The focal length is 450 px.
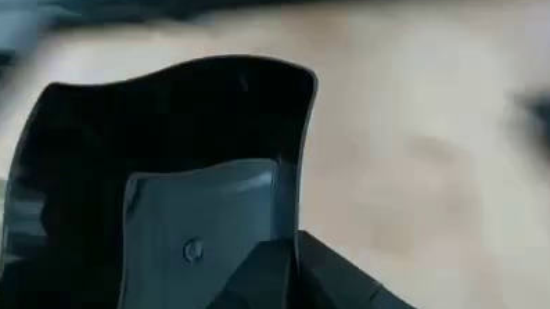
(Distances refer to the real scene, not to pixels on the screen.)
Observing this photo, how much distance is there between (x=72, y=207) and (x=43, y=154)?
2.1cm

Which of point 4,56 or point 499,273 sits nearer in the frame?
point 499,273

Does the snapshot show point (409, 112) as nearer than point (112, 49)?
Yes

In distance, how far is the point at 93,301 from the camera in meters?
0.131

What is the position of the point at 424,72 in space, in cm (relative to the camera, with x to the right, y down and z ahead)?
(13.3, -7.3, 41.6)

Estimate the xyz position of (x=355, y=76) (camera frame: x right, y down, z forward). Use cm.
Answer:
(7.4, -7.2, 42.9)

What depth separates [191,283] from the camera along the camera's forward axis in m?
0.129

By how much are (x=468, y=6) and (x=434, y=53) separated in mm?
81

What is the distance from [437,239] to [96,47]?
45.9cm

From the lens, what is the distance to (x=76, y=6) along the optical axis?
613 mm

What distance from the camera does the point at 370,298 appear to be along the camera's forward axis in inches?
2.78

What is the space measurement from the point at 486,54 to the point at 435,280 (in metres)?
0.228

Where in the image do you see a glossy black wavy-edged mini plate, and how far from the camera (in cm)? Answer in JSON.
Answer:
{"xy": [154, 136], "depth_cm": 14.3}

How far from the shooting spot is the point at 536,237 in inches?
11.64

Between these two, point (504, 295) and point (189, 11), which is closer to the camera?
point (504, 295)

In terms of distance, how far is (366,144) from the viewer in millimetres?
372

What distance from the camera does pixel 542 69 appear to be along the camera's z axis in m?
0.390

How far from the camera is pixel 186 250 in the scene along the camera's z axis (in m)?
0.132
